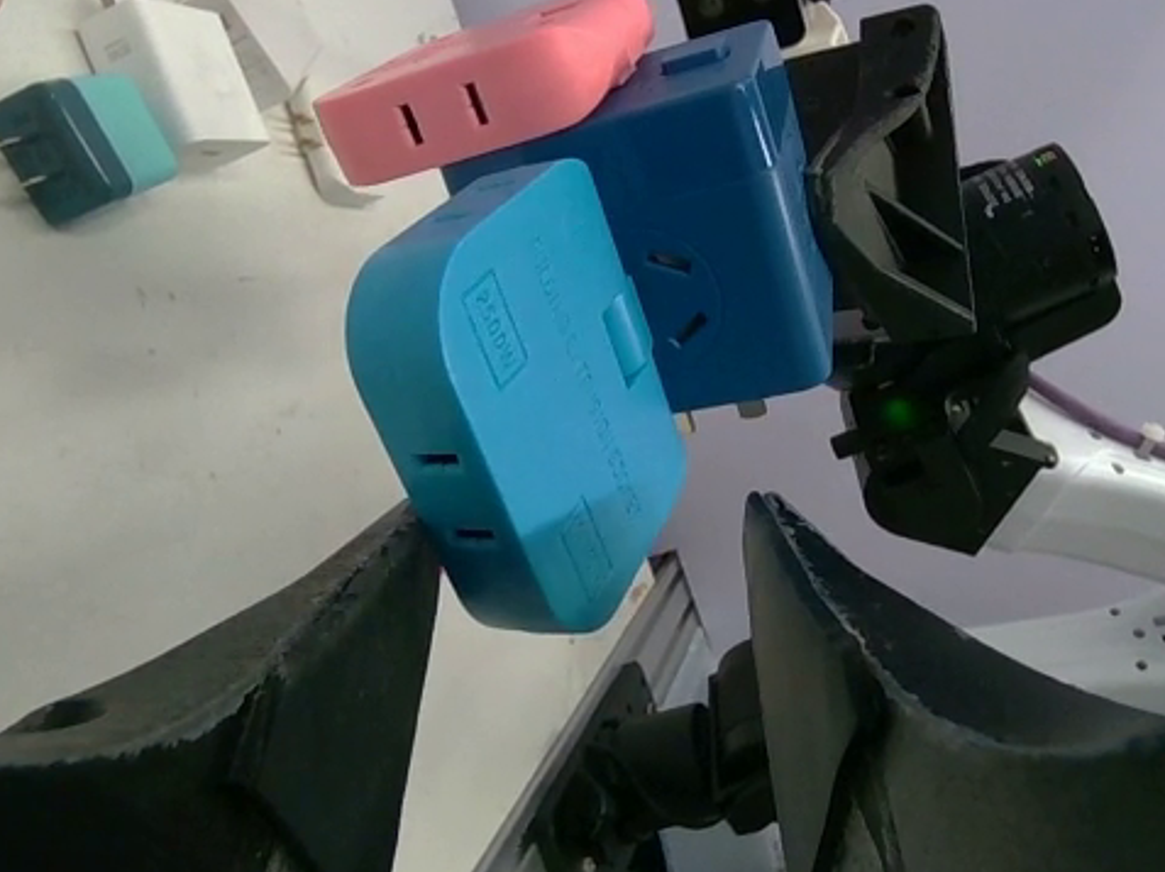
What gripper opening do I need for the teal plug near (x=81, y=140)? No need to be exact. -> About 47 mm, judging by the image.
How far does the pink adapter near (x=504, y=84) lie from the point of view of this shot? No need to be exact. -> I'd say 158 mm.
